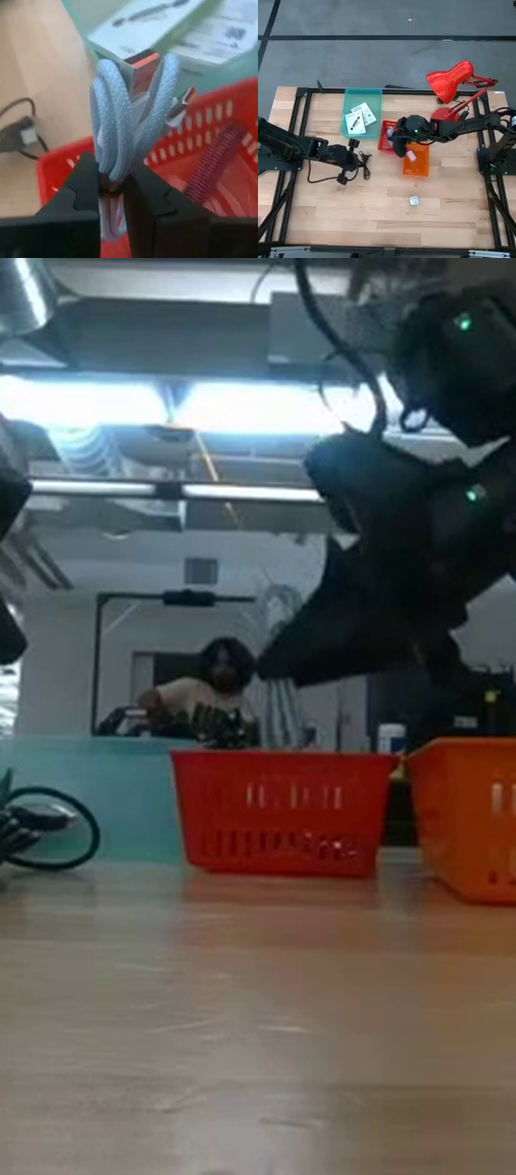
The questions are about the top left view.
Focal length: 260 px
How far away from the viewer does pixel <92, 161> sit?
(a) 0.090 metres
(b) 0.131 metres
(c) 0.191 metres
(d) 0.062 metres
(a)
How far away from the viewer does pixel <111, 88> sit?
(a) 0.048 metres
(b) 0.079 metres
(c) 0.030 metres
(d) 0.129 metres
(b)
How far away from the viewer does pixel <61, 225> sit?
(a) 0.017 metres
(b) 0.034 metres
(b)
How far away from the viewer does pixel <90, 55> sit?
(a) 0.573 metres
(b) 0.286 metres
(b)
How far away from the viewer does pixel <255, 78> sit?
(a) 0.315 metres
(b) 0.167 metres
(b)
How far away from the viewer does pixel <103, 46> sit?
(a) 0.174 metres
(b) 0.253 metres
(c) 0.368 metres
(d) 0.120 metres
(b)
